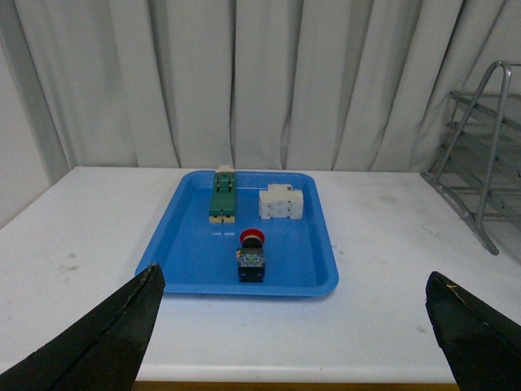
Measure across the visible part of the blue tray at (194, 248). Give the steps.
True span ≈ 26.8 cm
Edge pixels: (156, 230), (328, 235)
Span in pixels = √((328 − 156)² + (235 − 230)²) = 172 px
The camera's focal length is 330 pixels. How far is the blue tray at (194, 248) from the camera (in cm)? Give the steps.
Distance from the camera = focal length × true span ÷ span in pixels = 330 × 26.8 ÷ 172 = 51.4 cm
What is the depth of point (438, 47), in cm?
58.4
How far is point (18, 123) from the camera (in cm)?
60.2
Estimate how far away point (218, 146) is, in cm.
70.7
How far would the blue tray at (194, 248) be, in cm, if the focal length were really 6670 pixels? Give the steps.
Distance from the camera = focal length × true span ÷ span in pixels = 6670 × 26.8 ÷ 172 = 1039.3 cm
